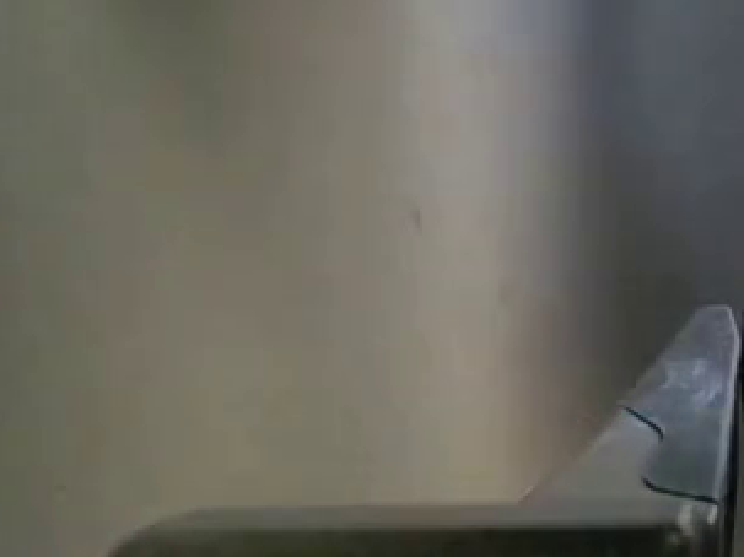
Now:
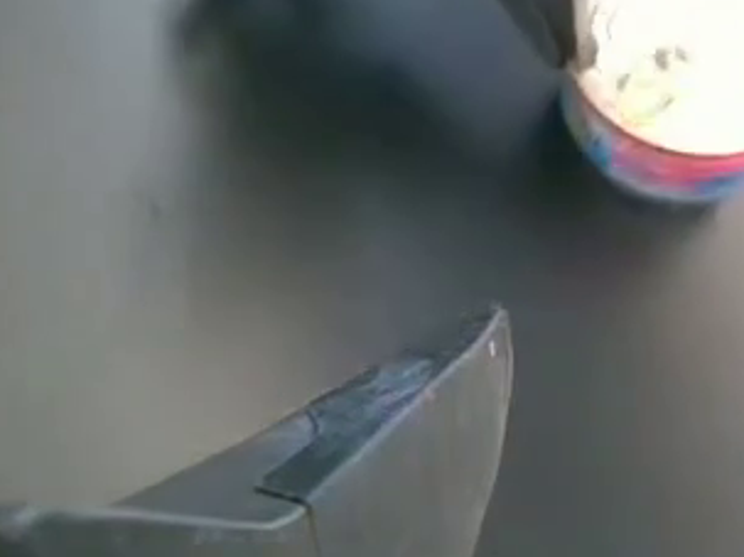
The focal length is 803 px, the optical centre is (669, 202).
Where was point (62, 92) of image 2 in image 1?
[352, 123]
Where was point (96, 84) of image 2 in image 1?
[379, 116]
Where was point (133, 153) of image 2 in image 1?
[406, 173]
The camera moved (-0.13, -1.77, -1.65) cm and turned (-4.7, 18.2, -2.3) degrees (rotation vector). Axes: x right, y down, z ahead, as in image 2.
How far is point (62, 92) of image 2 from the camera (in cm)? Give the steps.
Match in image 1: (352, 123)
Lens distortion: too large to triangulate
Depth: about 21.6 cm
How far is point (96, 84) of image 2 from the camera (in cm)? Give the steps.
Match in image 1: (379, 116)
Lens distortion: too large to triangulate
Depth: about 22.1 cm
